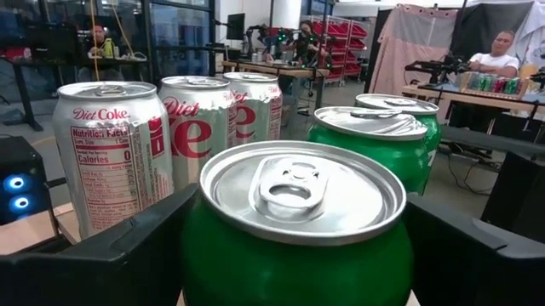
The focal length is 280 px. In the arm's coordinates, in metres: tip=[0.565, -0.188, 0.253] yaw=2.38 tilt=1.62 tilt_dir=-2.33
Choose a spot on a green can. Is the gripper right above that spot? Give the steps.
Green can: at (381, 133)
Going straight down, the gripper lands at: (297, 196)
Gap right in the picture ≈ 0.038 m
Gap up in the picture ≈ 0.021 m
Picture right, in the arm's axes = (cos(yaw), sin(yaw)) = (cos(2.38), sin(2.38)) = (-0.724, 0.690)
Picture up, in the arm's axes = (-sin(yaw), cos(yaw)) = (-0.690, -0.724)
Move = gap right × picture right + gap up × picture up = 0.038 × (-0.724, 0.690) + 0.021 × (-0.690, -0.724) = (-0.042, 0.011) m
Goal = tip + move = (0.565, -0.188) + (-0.042, 0.011) = (0.523, -0.177) m
Length of the move = √((-0.042)² + 0.011²) = 0.043 m
Lined up (within 0.02 m)? 0.043 ≥ 0.02, so no
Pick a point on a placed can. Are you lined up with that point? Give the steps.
Placed can: at (256, 92)
Going straight down, the gripper lands at: (297, 196)
Gap right in the picture ≈ -0.025 m
Gap up in the picture ≈ 0.156 m
Picture right, in the arm's axes = (cos(yaw), sin(yaw)) = (cos(2.38), sin(2.38)) = (-0.724, 0.690)
Picture up, in the arm's axes = (-sin(yaw), cos(yaw)) = (-0.690, -0.724)
Move = gap right × picture right + gap up × picture up = -0.025 × (-0.724, 0.690) + 0.156 × (-0.690, -0.724) = (-0.090, -0.130) m
Goal = tip + move = (0.565, -0.188) + (-0.090, -0.130) = (0.475, -0.318) m
Length of the move = √((-0.090)² + (-0.130)²) = 0.158 m
Lined up (within 0.02 m)? 0.158 ≥ 0.02, so no
